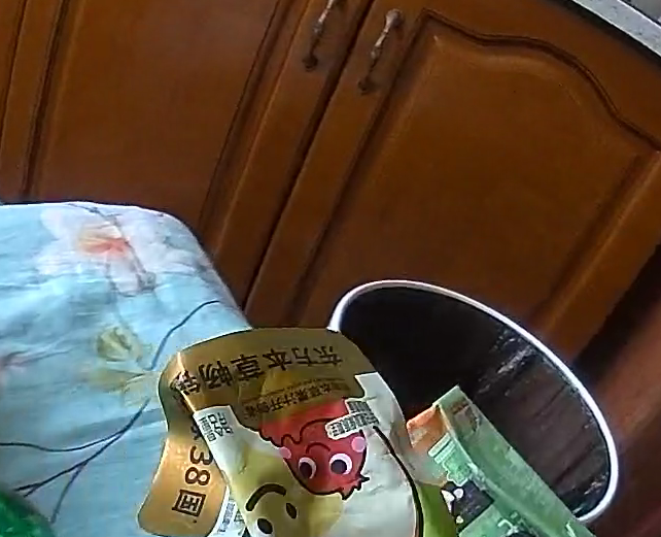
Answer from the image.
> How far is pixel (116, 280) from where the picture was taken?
35.2 centimetres.
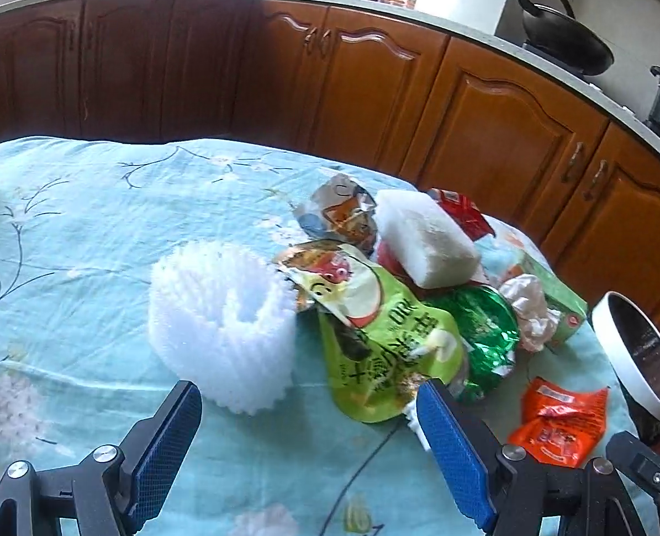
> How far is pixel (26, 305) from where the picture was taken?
15.9 centimetres.
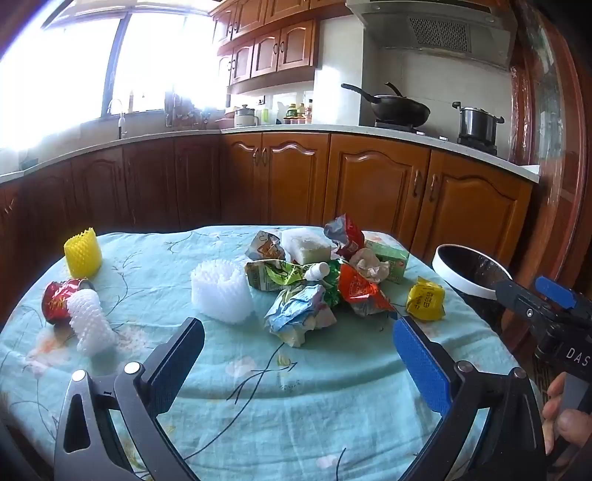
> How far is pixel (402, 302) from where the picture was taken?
30.2 centimetres.
